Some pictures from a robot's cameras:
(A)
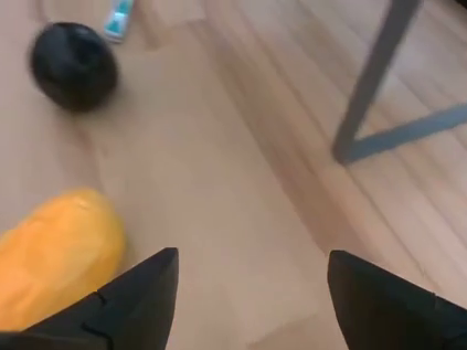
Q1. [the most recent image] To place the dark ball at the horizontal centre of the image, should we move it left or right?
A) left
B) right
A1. B

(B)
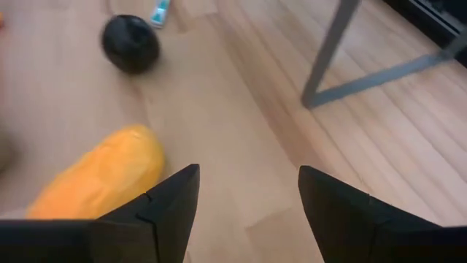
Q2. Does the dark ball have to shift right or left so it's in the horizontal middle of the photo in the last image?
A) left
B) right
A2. B

